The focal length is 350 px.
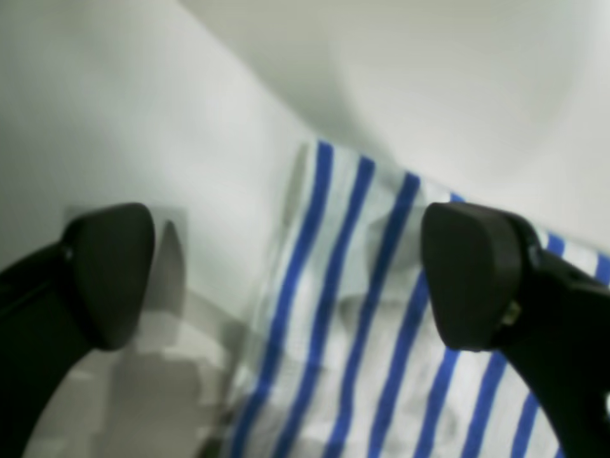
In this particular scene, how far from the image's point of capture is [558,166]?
143 millimetres

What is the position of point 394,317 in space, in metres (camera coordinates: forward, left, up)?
(0.136, -0.035, -0.035)

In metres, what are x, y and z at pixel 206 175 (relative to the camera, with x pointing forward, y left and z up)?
(0.133, 0.038, 0.021)

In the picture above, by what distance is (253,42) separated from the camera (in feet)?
0.426

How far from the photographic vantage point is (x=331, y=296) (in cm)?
13.7

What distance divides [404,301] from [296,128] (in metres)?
0.080

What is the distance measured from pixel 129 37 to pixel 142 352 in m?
0.119

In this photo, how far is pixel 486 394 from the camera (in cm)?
14.1

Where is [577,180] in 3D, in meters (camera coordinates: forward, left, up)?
(0.143, -0.111, 0.020)

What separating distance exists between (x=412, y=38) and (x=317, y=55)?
0.122 ft

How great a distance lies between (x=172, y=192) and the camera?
132 mm

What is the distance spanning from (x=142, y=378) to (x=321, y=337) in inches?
2.90

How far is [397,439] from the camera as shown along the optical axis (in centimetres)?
14.1

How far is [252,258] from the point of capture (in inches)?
5.43

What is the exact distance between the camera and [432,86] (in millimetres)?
137

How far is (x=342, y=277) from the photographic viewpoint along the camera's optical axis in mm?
136

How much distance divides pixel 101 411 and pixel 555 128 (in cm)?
21.4

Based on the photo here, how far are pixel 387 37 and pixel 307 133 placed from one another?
4.7cm
